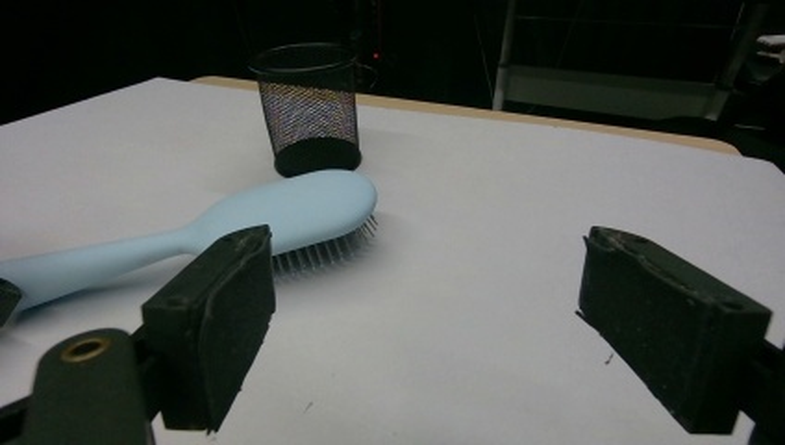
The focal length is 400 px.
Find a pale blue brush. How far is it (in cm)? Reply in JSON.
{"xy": [315, 206], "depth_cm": 24.8}
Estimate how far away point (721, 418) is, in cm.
6.7
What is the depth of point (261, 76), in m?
0.315
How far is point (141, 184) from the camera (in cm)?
35.9
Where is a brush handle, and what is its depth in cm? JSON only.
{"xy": [52, 273], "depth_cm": 22.6}
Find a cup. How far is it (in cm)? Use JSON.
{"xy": [304, 71], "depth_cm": 29.9}
